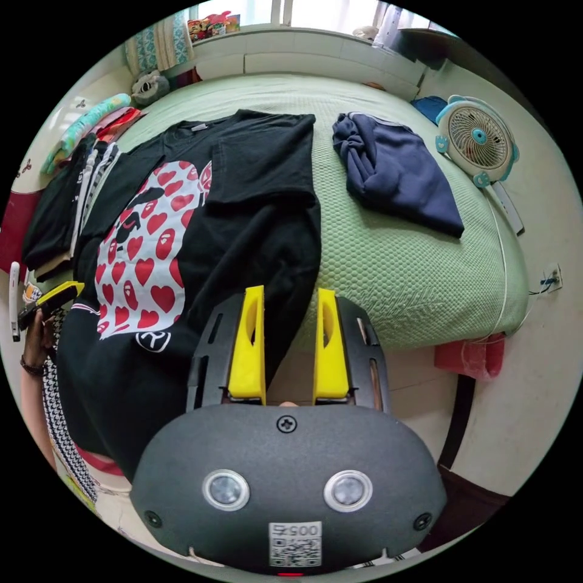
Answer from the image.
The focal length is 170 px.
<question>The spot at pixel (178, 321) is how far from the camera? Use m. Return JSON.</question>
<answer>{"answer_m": 0.187}</answer>
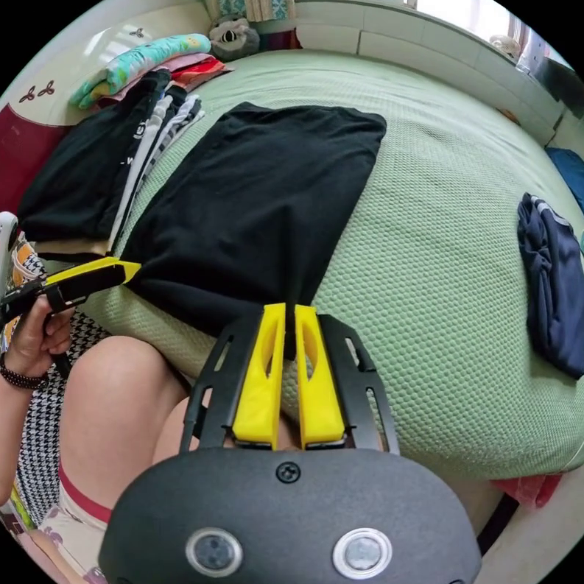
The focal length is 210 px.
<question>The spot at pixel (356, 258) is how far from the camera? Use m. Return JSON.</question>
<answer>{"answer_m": 0.219}</answer>
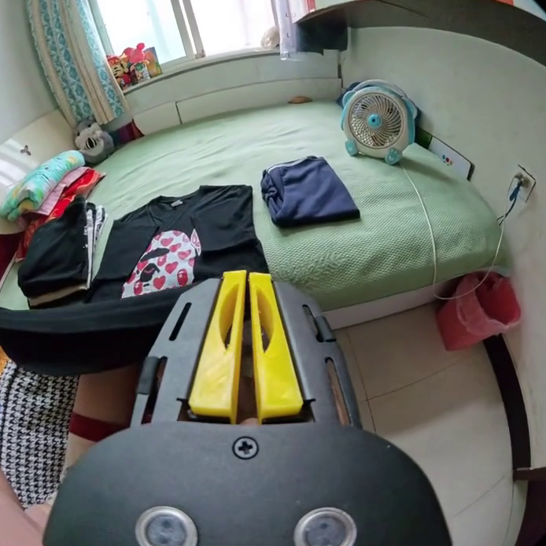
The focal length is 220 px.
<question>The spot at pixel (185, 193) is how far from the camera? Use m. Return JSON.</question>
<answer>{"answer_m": 0.786}</answer>
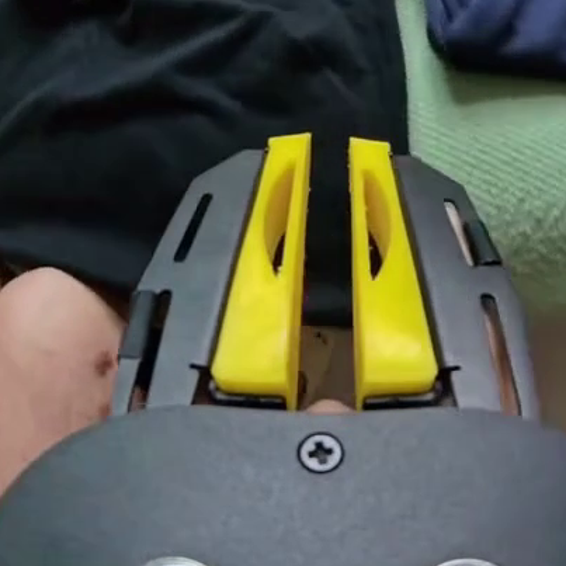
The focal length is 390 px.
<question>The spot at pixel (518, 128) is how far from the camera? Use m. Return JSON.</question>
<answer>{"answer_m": 0.256}</answer>
